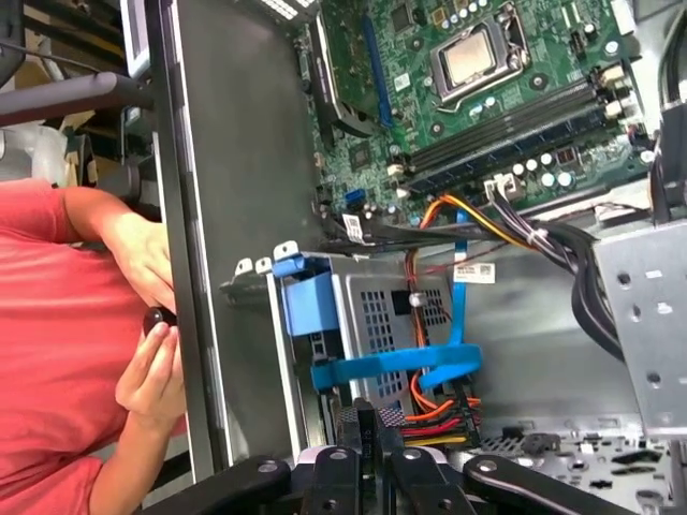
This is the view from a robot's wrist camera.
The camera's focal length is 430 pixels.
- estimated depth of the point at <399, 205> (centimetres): 34.5
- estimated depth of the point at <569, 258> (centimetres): 21.5
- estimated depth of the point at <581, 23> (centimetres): 27.1
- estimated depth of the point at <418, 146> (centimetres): 33.8
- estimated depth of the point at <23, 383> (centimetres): 55.4
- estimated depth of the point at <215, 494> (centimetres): 9.5
